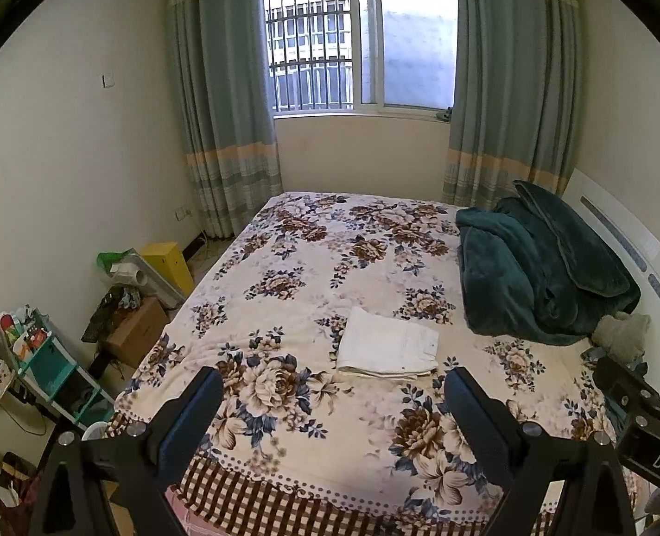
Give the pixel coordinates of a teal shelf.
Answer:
(52, 367)

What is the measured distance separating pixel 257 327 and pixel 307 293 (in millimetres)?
222

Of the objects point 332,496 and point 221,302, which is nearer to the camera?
point 332,496

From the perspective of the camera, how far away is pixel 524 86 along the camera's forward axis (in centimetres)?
108.7

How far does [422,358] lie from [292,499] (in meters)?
0.53

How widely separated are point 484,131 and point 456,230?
651mm

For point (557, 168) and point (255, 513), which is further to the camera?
point (557, 168)

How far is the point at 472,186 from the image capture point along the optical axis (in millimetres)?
1538

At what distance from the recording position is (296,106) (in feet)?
5.91

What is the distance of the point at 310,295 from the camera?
0.99 metres

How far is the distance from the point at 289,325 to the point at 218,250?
150.9 cm

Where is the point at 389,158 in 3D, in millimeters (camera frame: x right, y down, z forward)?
(377, -706, 1687)

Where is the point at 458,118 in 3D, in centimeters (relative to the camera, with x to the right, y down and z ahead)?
(72.9, -87.1, 134.6)

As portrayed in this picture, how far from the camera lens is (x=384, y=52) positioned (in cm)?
138.6

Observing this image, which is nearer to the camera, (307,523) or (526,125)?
(307,523)

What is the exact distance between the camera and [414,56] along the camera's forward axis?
4.464ft

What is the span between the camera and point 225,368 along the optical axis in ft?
2.49

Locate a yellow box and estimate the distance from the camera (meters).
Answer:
(170, 265), 1.569 meters

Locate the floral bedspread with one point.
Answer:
(284,261)

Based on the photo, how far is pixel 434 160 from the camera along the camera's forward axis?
5.261 feet
